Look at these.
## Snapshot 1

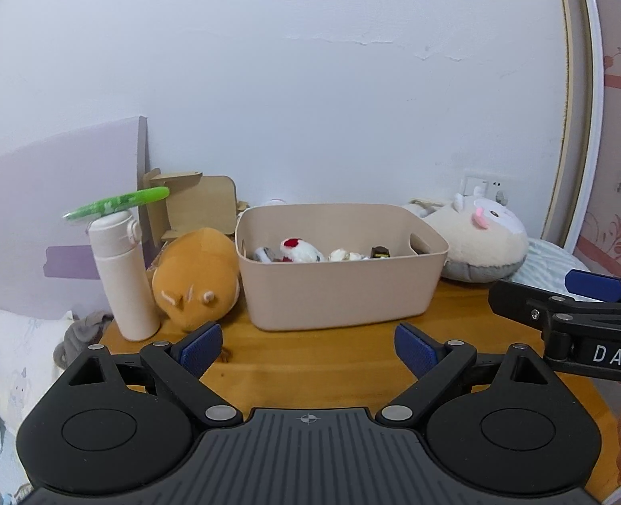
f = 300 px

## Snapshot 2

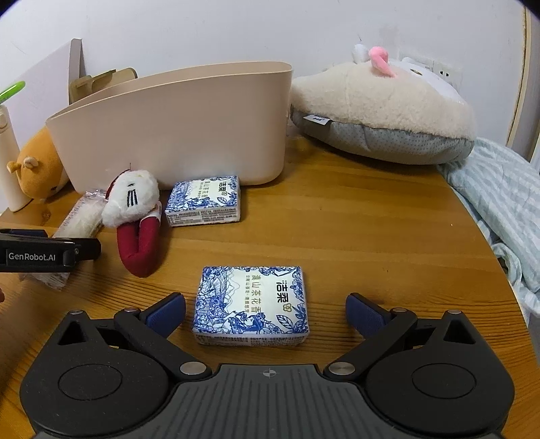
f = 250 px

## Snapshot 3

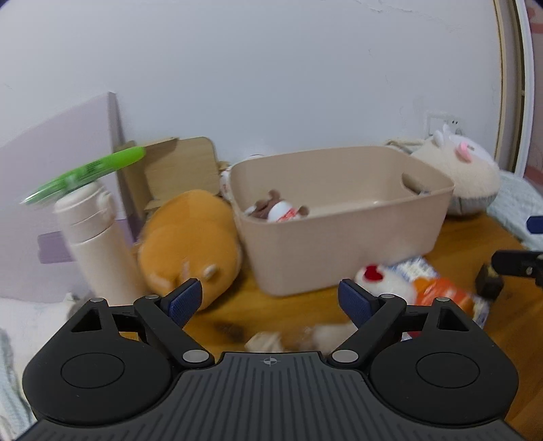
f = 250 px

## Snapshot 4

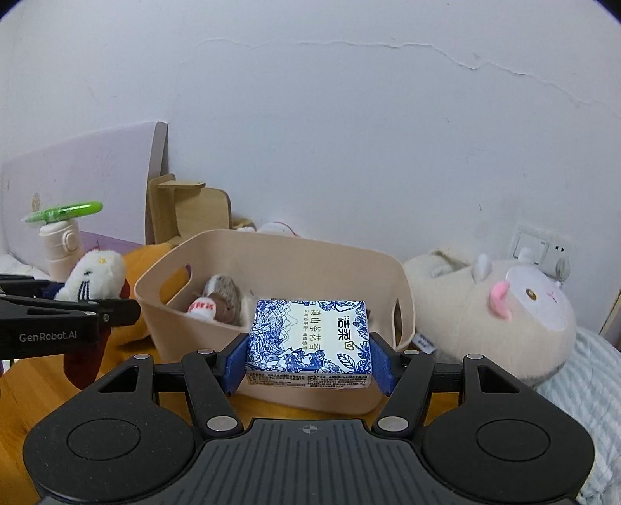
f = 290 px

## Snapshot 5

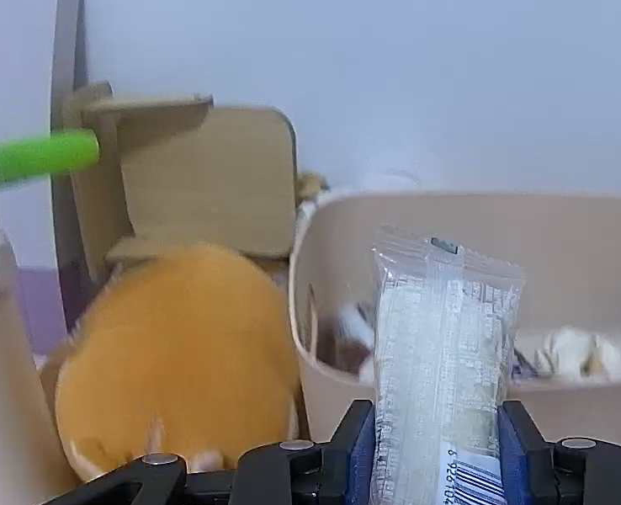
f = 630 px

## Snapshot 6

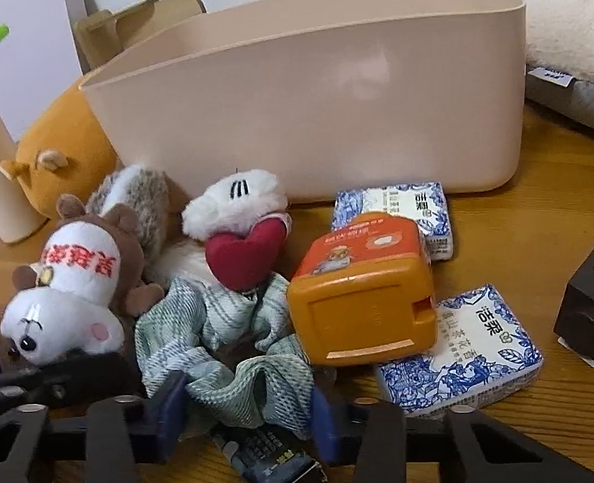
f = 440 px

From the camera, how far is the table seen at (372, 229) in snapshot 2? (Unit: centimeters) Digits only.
20.9
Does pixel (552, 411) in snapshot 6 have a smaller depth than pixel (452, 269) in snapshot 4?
yep
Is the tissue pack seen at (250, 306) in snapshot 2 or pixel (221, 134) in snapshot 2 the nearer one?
tissue pack seen at (250, 306) in snapshot 2
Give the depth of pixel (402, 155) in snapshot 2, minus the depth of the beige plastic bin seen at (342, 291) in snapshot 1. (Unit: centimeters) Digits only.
-11.2
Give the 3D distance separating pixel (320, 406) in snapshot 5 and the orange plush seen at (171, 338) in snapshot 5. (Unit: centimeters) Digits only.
8.4
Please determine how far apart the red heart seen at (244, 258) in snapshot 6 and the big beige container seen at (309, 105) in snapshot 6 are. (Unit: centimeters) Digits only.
10.1
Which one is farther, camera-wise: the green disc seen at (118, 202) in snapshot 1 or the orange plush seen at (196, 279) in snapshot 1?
orange plush
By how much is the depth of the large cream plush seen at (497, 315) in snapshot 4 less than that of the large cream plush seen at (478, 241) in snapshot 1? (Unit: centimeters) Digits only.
17.9
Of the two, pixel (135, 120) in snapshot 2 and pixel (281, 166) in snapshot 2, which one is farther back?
pixel (281, 166) in snapshot 2
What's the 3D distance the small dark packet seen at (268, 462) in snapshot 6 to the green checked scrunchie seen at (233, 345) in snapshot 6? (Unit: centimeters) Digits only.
5.1
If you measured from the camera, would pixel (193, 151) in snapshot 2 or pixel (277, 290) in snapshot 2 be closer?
pixel (277, 290) in snapshot 2
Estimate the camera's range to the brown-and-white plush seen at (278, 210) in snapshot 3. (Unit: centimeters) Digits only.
29.4
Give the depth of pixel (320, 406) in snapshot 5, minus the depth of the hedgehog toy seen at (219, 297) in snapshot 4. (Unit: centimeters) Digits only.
-13.3
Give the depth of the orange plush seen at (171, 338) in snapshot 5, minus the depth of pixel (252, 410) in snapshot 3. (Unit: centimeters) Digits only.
24.5
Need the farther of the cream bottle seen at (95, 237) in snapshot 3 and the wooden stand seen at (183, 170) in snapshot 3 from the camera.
wooden stand
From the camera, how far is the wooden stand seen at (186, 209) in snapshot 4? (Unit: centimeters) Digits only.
59.8
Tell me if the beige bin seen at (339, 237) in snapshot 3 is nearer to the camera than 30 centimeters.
yep
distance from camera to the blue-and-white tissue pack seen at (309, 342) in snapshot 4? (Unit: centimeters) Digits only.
12.8
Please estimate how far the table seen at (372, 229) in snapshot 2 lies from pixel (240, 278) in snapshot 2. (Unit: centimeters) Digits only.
12.7
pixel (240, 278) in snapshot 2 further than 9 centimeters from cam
yep
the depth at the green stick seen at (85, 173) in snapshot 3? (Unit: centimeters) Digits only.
18.6
